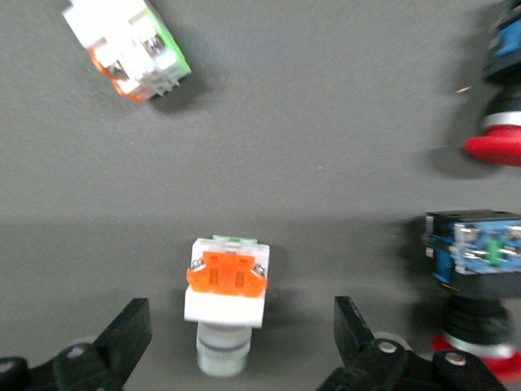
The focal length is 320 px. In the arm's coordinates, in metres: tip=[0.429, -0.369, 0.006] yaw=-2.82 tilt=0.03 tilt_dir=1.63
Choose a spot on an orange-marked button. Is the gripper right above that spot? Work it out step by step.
Orange-marked button: at (226, 300)
Going straight down, the gripper lands at: (243, 318)
Error right in the picture ≈ -0.006 m
Error up in the picture ≈ 0.018 m
Picture right, in the arm's axes = (cos(yaw), sin(yaw)) = (cos(-2.82), sin(-2.82)) = (-0.949, -0.316)
Picture up, in the arm's axes = (-sin(yaw), cos(yaw)) = (0.316, -0.949)
Move = error right × picture right + error up × picture up = -0.006 × (-0.949, -0.316) + 0.018 × (0.316, -0.949) = (0.011, -0.015) m
New position = tip + move = (0.429, -0.369) + (0.011, -0.015) = (0.440, -0.384) m
Length of the move = √(0.011² + (-0.015)²) = 0.019 m
Lined up (within 0.02 m)? 0.019 < 0.02, so yes
